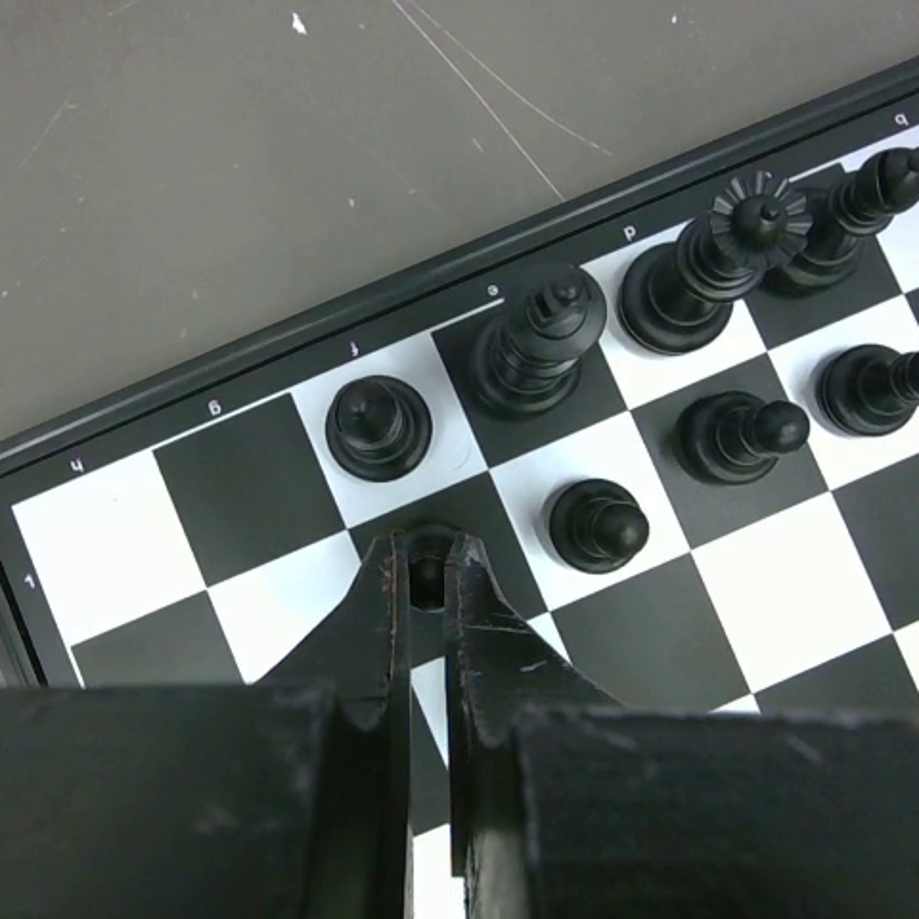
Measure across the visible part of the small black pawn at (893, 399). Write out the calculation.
Physical size ≈ 1.8 cm
Endpoints: (893, 351), (893, 431)
Size in pixels = 431 - 351 = 80 px
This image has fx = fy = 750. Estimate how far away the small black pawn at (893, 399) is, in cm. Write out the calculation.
Depth = focal length × physical size / size in pixels = 750 × 1.8 / 80 = 16.9 cm
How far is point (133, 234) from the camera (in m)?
0.20
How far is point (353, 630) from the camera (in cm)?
9.6
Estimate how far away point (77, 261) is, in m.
0.20
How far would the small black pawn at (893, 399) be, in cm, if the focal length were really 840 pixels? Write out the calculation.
Depth = focal length × physical size / size in pixels = 840 × 1.8 / 80 = 18.9 cm
